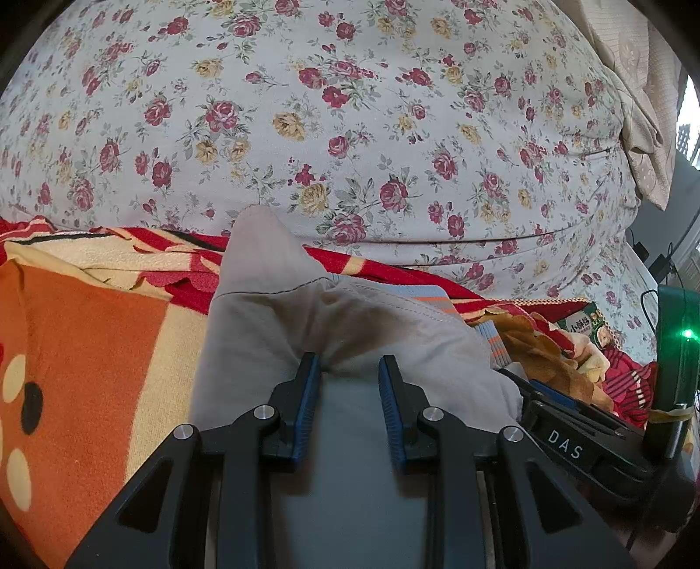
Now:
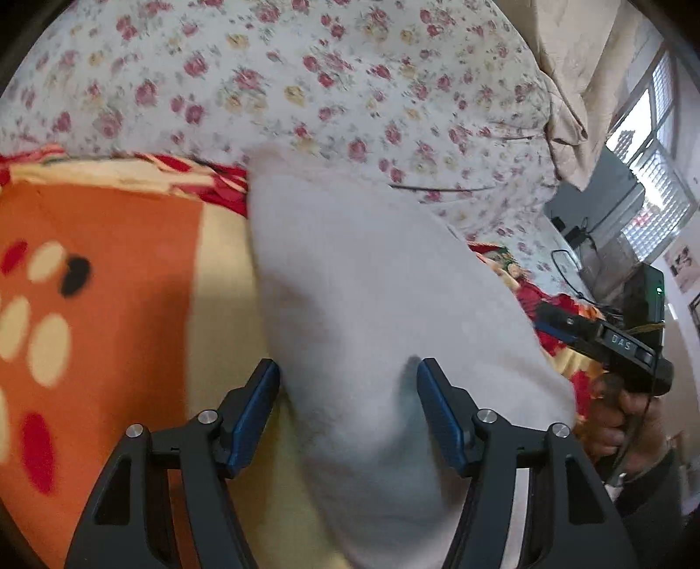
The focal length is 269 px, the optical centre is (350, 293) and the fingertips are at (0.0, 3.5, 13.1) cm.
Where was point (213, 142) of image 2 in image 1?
[190, 205]
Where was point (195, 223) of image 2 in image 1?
[154, 335]
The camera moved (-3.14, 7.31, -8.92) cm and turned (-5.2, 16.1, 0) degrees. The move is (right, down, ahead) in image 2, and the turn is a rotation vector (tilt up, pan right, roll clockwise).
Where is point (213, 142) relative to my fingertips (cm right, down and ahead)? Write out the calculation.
Match in image 1: (190, 205)
Lens distortion: large, but it has little effect on this depth
Corrected for the turn = (190, 205) rotated by (5.2, -16.1, 0) degrees = (52, 149)
Shift in x = 52 - 213 = -161 px
Pixels from centre = 52 - 350 = -298 px
Depth = (focal length * move right - pixels from centre * move ahead) / shift = (269 * (-3.14) - (-298) * (-8.92)) / (-161) = (-844.66 - 2658.16) / (-161) = -3502.82 / (-161) = 21.8 cm
Right of the camera: about -14.1 cm
Down from the camera: about -15.5 cm
Offset = (right, down, depth) - fingertips = (-14.1, -15.5, 21.8) - (0.0, 3.5, 13.1) = (-14.1, -19.0, 8.7) cm
Would the fingertips close on that exact spot? no
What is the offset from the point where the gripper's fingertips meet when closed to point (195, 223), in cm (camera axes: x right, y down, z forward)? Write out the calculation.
Match in image 1: (154, 335)
Lens distortion: too large to triangulate
Estimated depth: about 17.9 cm
Right of the camera: about -12.0 cm
Down from the camera: about -5.4 cm
Offset = (right, down, depth) - fingertips = (-12.0, -5.4, 17.9) - (0.0, 3.5, 13.1) = (-12.0, -8.9, 4.8) cm
Would the fingertips close on that exact spot? no
